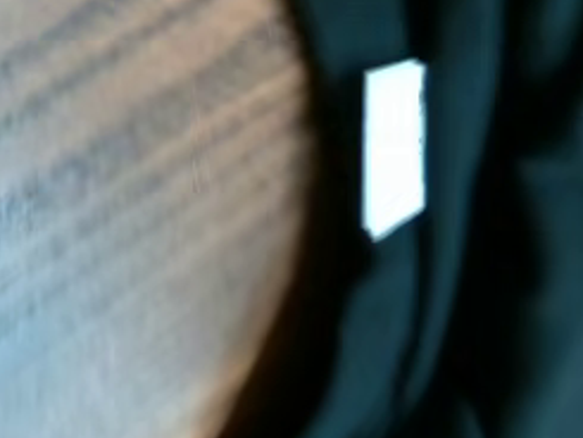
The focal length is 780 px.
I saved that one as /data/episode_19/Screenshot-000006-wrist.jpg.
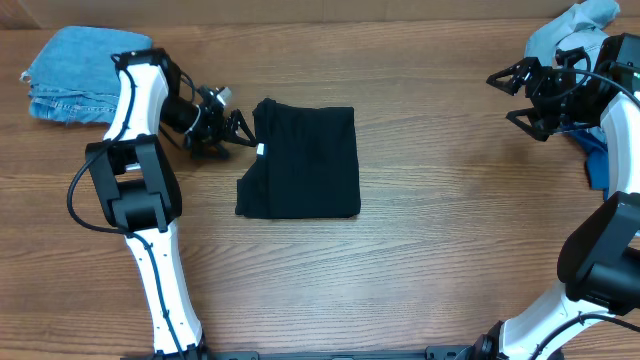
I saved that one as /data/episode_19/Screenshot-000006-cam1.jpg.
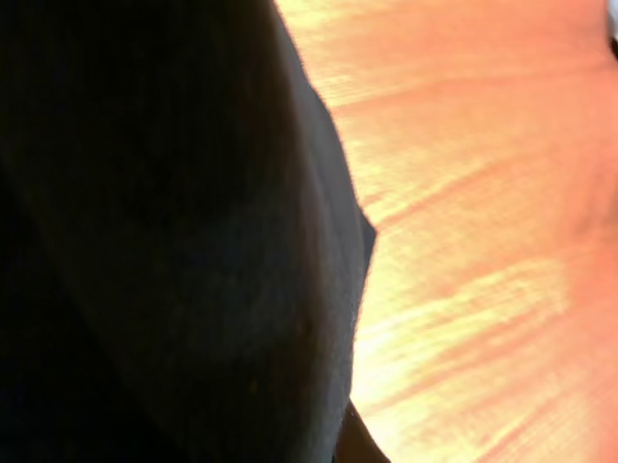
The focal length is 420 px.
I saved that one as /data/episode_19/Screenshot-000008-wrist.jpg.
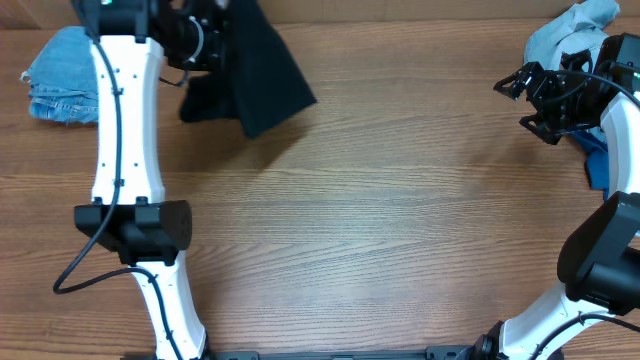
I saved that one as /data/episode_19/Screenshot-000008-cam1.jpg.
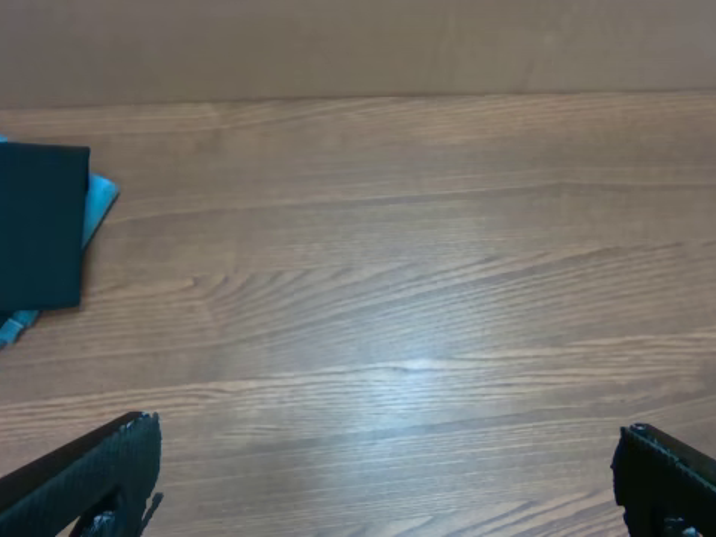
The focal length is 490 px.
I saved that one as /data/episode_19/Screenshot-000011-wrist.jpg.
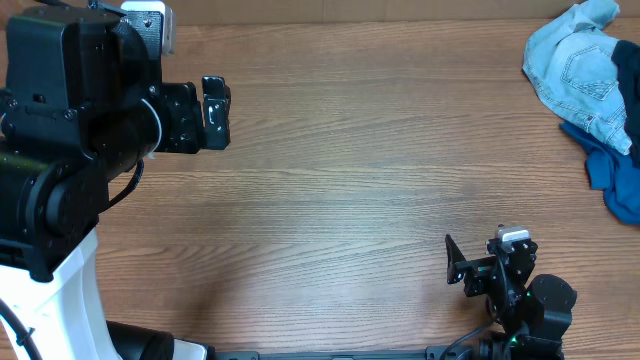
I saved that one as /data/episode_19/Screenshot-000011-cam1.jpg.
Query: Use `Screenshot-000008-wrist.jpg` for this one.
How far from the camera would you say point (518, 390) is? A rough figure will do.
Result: Roughly 48 cm from the viewpoint.
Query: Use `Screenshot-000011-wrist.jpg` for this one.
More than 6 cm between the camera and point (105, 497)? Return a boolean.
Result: true
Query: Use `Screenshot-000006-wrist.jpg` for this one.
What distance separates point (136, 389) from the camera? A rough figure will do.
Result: Around 13 cm.
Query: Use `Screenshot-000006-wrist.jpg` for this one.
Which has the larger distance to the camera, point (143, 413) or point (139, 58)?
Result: Point (143, 413) sits farther back.
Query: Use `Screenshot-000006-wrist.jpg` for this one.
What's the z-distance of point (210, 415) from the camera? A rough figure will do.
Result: 14 cm, roughly.
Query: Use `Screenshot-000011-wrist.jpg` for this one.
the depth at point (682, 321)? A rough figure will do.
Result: About 59 cm.
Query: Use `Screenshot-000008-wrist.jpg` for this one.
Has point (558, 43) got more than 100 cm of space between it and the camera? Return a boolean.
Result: false
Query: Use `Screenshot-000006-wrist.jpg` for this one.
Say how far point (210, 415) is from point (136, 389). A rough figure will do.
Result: I'd say 2 cm.
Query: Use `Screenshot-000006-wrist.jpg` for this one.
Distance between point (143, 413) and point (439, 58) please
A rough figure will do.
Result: My estimate is 7 cm.
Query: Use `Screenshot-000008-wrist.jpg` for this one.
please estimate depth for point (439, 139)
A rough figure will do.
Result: I'd estimate 45 cm.
